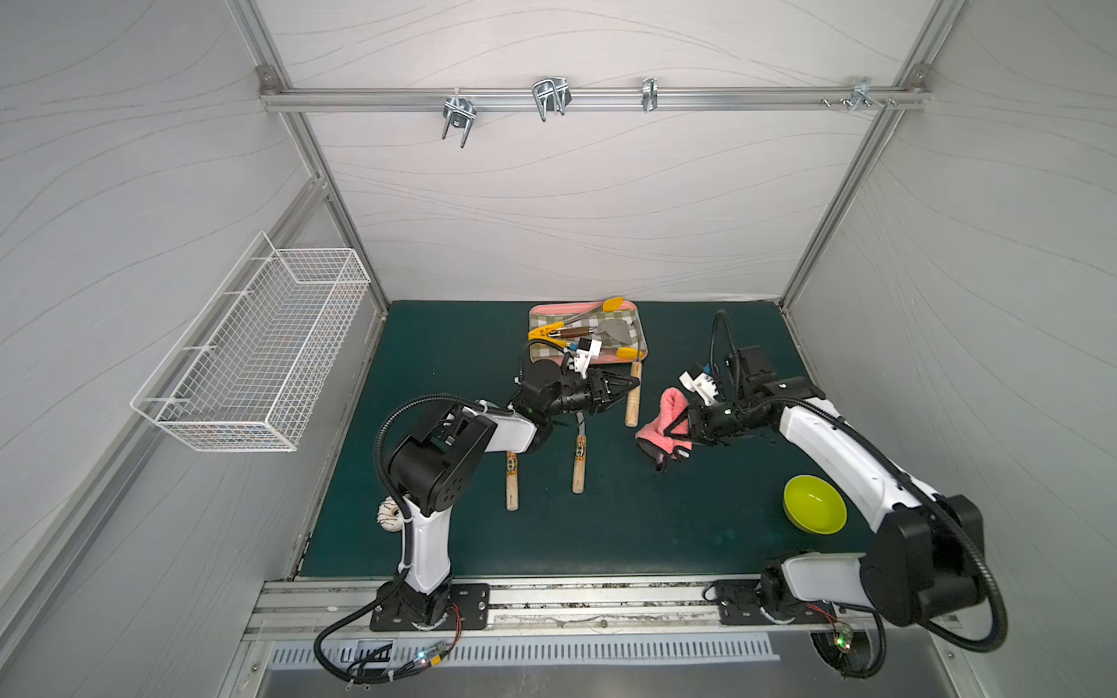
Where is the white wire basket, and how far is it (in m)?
(252, 371), 0.693 m
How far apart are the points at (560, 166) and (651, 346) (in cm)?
50.3
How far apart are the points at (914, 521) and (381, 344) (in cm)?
113.5
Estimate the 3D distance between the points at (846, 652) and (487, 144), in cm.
116.8
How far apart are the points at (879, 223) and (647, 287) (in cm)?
55.6
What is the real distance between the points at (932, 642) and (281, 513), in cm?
118.9
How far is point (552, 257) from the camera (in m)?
1.140
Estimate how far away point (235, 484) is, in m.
0.714
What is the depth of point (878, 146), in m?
0.905
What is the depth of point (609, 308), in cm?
121.3
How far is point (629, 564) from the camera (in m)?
0.798
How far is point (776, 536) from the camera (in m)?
0.832
